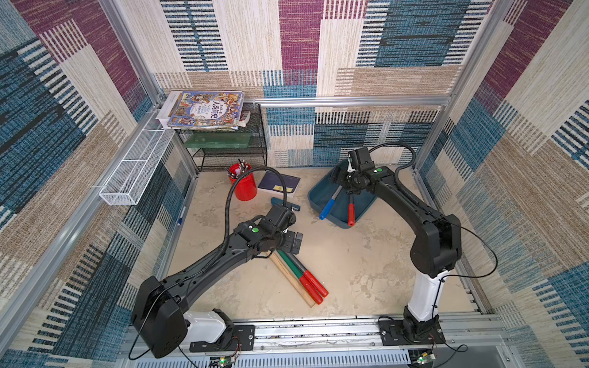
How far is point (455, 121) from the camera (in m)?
0.97
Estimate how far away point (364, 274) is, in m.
0.88
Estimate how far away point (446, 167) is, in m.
1.04
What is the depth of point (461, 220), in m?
0.95
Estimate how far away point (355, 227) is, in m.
1.01
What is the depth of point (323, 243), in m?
0.93
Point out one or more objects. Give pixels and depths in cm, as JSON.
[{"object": "black wire mesh shelf", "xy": [256, 150], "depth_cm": 117.0}]
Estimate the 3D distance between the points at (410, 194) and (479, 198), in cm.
46.8
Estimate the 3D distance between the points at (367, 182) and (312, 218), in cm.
42.6
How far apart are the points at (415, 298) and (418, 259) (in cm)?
16.5
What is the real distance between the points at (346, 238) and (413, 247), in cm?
43.4
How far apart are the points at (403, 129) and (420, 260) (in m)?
0.76
